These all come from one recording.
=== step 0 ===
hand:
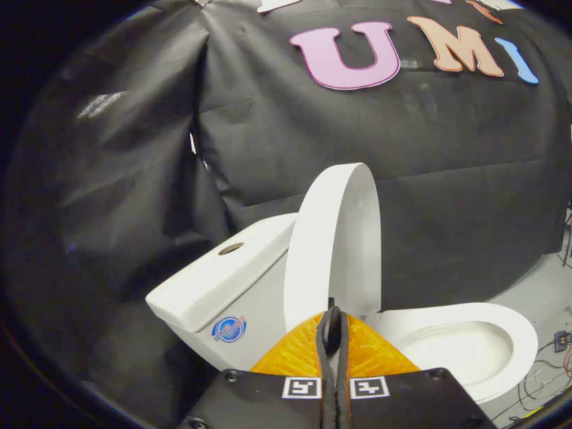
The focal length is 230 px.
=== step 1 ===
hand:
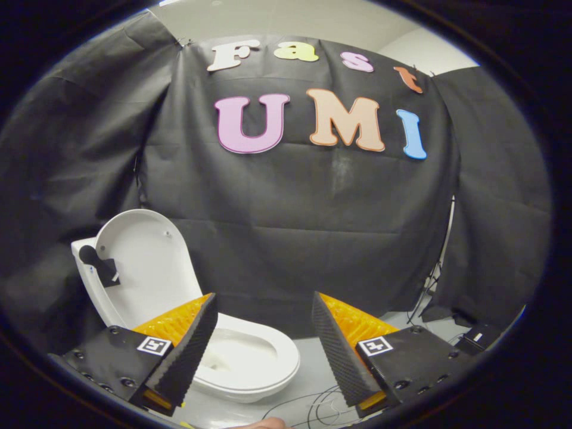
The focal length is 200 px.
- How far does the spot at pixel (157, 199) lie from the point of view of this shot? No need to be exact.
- About 0.71 meters
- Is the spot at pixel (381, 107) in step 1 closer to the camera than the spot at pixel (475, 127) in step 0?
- No
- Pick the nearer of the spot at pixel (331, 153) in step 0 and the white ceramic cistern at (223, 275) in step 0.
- The white ceramic cistern at (223, 275) in step 0
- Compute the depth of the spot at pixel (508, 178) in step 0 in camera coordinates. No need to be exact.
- About 0.45 meters
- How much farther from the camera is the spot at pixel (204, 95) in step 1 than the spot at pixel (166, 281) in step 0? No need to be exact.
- 0.40 meters
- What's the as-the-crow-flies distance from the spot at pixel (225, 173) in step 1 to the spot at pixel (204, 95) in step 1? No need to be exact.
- About 0.47 meters
